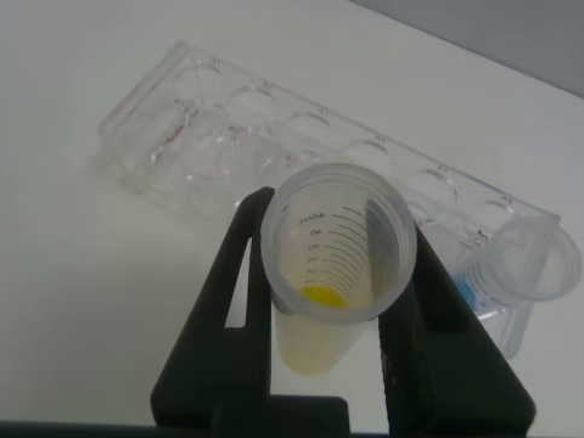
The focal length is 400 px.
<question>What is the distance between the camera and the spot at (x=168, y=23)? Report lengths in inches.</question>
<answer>Maybe 13.7 inches.</answer>
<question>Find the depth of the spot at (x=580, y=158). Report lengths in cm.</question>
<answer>It's 30.5 centimeters away.</answer>
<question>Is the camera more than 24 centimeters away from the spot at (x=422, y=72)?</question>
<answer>yep</answer>
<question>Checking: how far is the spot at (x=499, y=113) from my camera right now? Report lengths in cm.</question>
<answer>Roughly 32.0 centimeters.</answer>
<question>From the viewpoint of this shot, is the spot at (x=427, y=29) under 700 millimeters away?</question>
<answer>yep</answer>
